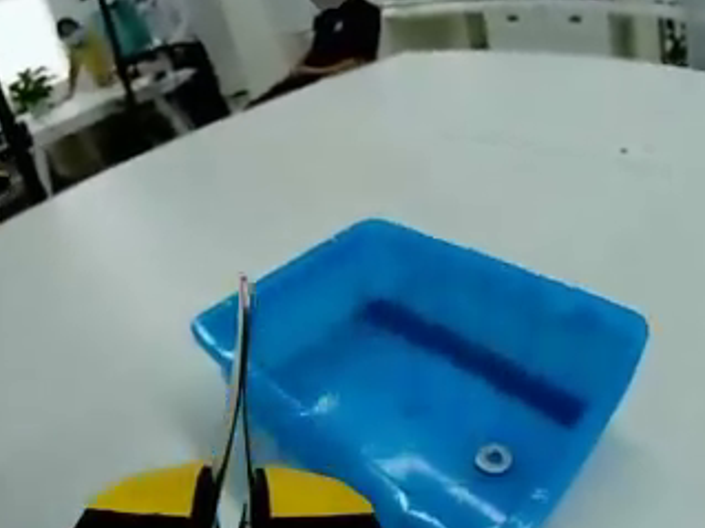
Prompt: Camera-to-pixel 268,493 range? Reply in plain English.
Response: Pixel 268,493 lies at roughly 0.086 m from the camera.

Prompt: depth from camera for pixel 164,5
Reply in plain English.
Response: Seen from the camera, pixel 164,5 lies at a depth of 2.137 m.

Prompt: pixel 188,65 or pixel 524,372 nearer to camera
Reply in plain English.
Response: Between pixel 188,65 and pixel 524,372, the lens is nearest to pixel 524,372.

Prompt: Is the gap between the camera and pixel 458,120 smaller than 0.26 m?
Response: no

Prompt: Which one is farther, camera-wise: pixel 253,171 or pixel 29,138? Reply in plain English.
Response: Of pixel 253,171 and pixel 29,138, the more remote from the camera is pixel 29,138.

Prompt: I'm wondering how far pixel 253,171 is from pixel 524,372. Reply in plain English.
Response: A straight line from pixel 524,372 to pixel 253,171 would be 0.409 m long.

